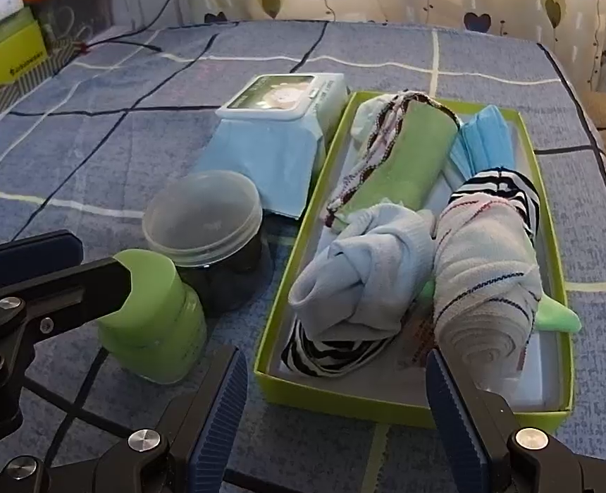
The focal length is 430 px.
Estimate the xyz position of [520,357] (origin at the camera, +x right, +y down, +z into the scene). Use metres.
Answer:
(0.097, 0.051, 0.174)

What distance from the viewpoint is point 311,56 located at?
521mm

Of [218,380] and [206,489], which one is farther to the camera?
[218,380]

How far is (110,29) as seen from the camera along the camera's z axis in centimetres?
81.6

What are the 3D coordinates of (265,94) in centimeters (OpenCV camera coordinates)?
(-2.9, -11.2, 30.6)

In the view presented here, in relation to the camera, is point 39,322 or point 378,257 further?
point 378,257

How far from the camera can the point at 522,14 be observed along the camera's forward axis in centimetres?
58.5

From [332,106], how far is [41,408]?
11.69 inches

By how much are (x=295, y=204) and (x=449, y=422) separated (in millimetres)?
196

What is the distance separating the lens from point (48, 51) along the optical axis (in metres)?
0.709

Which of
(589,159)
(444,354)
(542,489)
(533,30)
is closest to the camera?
(542,489)

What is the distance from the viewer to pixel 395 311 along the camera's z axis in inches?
8.03

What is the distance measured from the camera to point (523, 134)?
0.320m

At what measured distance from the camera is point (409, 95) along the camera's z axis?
277 mm

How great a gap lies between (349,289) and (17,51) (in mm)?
807

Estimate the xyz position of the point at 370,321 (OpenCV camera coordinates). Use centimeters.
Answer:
(3.2, 3.6, 20.1)

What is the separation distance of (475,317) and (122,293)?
0.133 metres

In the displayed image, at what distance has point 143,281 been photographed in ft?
0.677

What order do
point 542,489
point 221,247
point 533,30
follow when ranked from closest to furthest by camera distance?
point 542,489 → point 221,247 → point 533,30

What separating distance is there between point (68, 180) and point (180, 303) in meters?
0.259

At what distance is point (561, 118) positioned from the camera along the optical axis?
1.208 feet

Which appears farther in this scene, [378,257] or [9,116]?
[9,116]

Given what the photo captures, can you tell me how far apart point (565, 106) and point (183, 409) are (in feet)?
1.500
